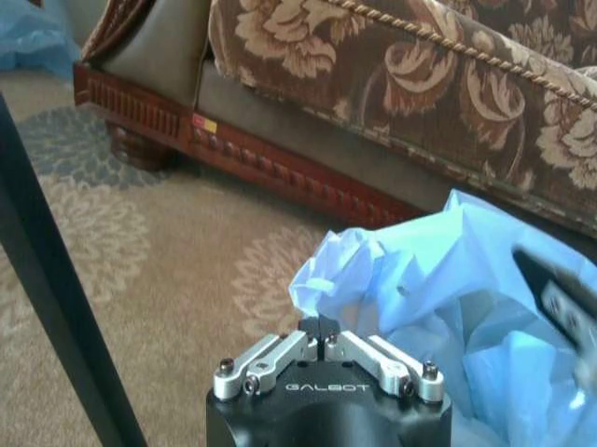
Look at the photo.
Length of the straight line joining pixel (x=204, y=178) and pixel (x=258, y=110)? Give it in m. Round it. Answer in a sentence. The 3D distance between pixel (x=204, y=178) and pixel (x=258, y=110) comes to 0.24 meters.
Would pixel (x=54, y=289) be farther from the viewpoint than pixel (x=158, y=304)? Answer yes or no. No.
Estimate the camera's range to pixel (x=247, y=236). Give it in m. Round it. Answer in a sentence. From the lens, pixel (x=247, y=236) is about 0.72 meters away.
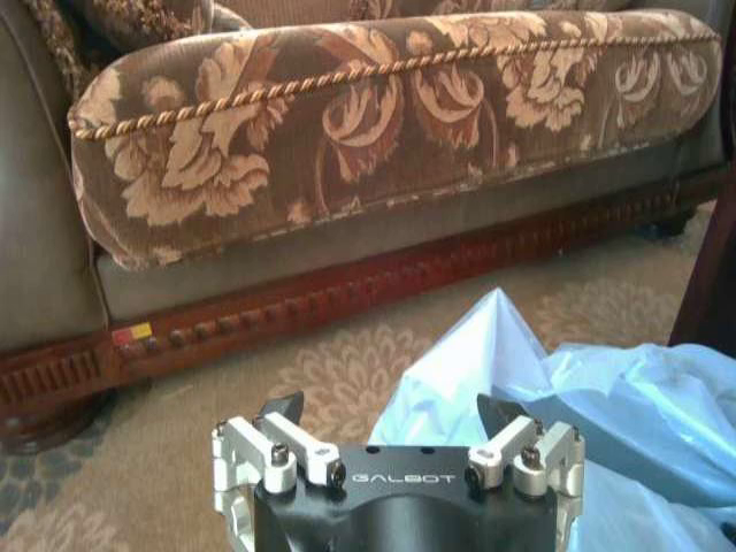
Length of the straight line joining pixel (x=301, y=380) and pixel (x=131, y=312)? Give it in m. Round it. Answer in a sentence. The 3D distance between pixel (x=301, y=380) and pixel (x=131, y=312) comes to 0.31 meters.
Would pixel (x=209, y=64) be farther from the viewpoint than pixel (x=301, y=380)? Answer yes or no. No.
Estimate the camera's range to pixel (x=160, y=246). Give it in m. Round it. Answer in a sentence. From the lens, pixel (x=160, y=246) is about 0.52 meters away.
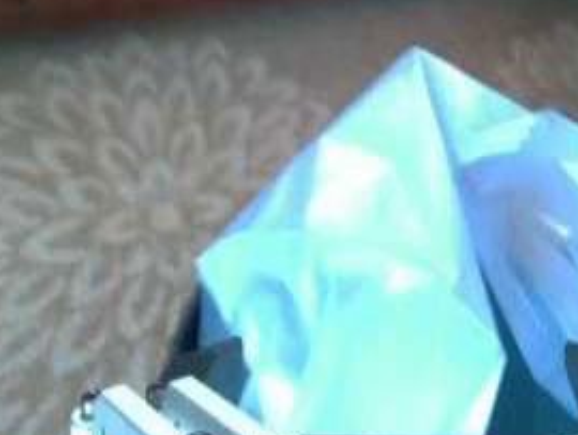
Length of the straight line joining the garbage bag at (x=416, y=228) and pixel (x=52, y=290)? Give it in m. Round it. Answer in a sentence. The 3D distance between the garbage bag at (x=416, y=228) and pixel (x=52, y=290) comes to 0.44 meters.
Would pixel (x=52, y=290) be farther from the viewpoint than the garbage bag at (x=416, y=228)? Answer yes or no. Yes.
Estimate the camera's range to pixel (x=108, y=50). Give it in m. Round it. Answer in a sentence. From the lens, pixel (x=108, y=50) is about 0.82 meters away.
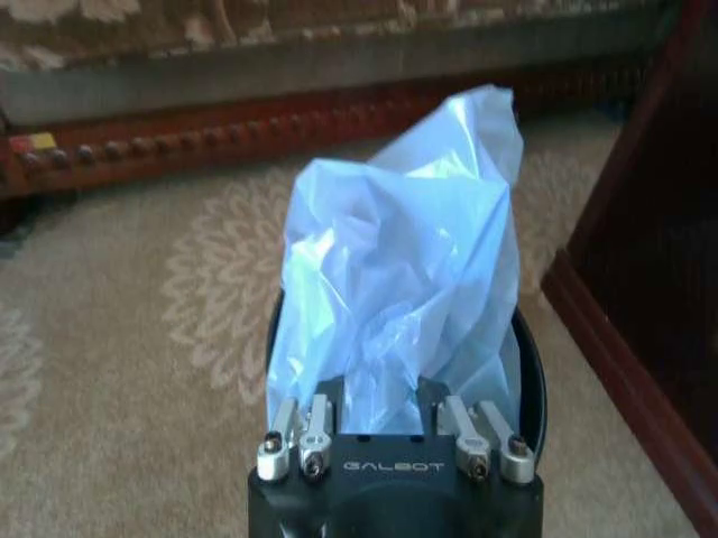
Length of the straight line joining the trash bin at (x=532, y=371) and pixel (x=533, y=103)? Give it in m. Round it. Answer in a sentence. The 3D distance between the trash bin at (x=532, y=371) and pixel (x=533, y=103) comes to 0.75 meters.
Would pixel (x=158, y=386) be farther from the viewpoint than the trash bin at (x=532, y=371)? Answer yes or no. Yes.
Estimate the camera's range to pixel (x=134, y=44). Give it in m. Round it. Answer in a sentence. From the lens, pixel (x=134, y=44) is about 0.49 meters away.
